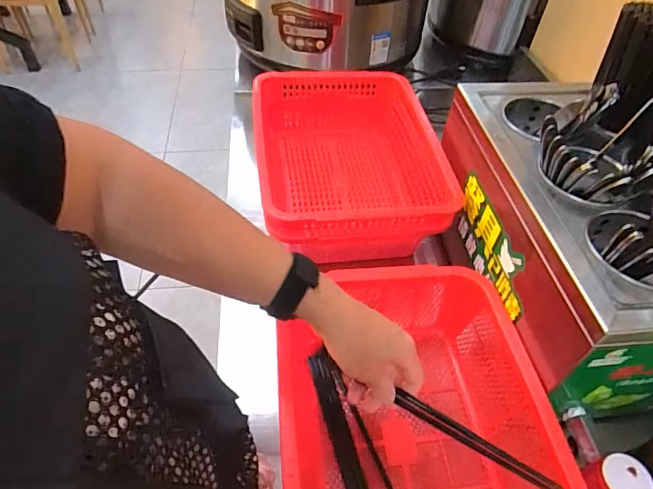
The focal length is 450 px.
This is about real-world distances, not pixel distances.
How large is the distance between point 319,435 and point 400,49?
787 mm

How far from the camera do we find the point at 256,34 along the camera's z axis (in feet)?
3.07

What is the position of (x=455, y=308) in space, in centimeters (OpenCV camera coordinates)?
(15.9, 7.9, 55.2)

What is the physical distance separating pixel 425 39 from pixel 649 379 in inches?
38.30

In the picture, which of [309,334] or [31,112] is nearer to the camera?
[31,112]

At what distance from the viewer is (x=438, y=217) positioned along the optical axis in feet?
1.89

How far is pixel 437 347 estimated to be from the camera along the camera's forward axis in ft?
1.83

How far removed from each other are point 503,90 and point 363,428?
0.48 meters

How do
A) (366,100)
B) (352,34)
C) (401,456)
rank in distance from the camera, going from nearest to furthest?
(401,456)
(366,100)
(352,34)

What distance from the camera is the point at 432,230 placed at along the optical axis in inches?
23.06

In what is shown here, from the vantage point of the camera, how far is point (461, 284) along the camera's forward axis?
21.47 inches

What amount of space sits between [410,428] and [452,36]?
3.180 ft

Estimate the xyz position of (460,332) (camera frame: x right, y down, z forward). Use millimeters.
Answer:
(165, 109, 552)

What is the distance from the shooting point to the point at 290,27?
2.901ft

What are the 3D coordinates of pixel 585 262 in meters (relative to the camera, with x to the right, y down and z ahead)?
(0.247, 0.017, 0.429)

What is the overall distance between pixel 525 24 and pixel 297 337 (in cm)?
87.3

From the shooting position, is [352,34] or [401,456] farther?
[352,34]

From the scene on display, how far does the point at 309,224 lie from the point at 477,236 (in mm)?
218

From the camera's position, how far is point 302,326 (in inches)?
21.56

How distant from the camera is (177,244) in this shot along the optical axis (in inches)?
13.74

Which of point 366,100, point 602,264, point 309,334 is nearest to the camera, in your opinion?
point 602,264

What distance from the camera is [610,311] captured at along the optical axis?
38.4 cm

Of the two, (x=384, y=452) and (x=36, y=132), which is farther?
(x=384, y=452)
